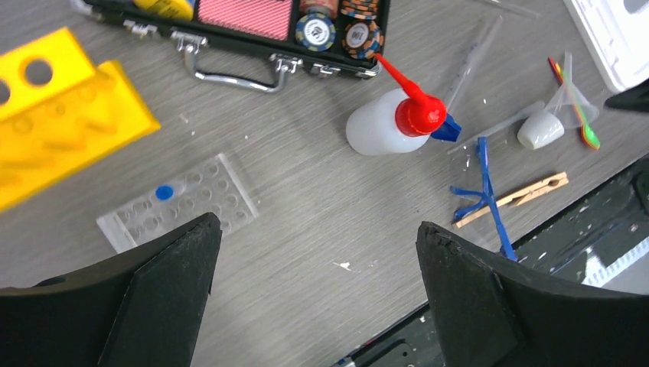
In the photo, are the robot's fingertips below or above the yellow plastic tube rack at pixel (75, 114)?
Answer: The robot's fingertips appear below the yellow plastic tube rack at pixel (75, 114) in the photo.
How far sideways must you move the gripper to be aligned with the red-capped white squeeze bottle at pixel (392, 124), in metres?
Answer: Around 0.063 metres to the right.
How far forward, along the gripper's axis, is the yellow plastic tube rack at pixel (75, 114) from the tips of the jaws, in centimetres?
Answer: Estimated 17.6 centimetres.
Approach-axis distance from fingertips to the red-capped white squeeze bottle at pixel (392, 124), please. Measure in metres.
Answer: 0.140 metres ahead.
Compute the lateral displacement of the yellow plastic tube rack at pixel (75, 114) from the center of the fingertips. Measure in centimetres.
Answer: It comes to 23.8 centimetres to the left.
